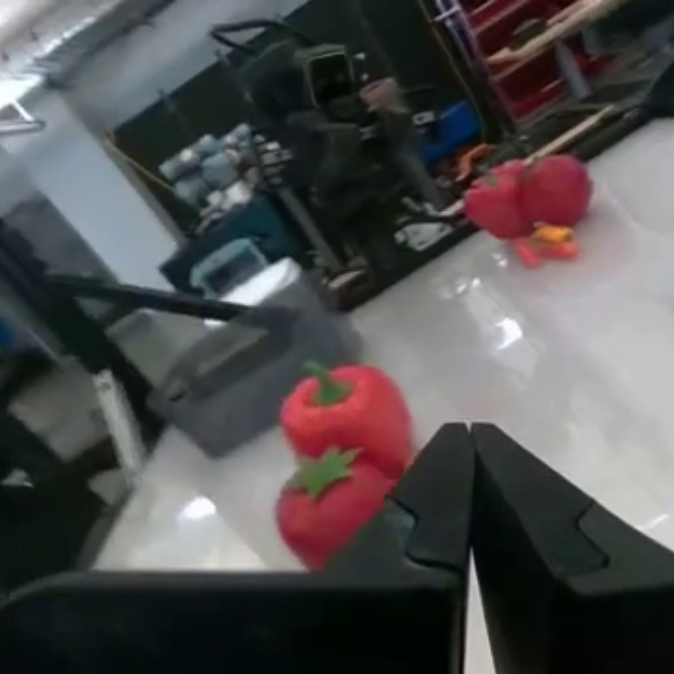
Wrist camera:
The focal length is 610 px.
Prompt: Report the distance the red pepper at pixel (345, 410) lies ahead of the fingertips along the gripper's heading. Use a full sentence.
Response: The remaining forward travel before the fingers are even with the red pepper at pixel (345, 410) is 23 cm.

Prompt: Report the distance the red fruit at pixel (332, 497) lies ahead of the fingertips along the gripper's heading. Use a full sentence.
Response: The remaining forward travel before the fingers are even with the red fruit at pixel (332, 497) is 17 cm.

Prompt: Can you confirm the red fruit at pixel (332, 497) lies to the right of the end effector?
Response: Nope.

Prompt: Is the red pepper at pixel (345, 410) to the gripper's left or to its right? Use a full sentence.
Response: Measured against the claw, the red pepper at pixel (345, 410) lies left.

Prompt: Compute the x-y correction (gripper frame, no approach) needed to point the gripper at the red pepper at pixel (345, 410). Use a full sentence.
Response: To line the gripper up with the red pepper at pixel (345, 410) in its own frame, it should move 5 cm to the left and 11 cm down.

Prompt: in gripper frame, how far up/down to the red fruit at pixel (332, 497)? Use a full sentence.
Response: The up/down offset of the red fruit at pixel (332, 497) from the tool axis, in the gripper's own frame, is 13 cm down.

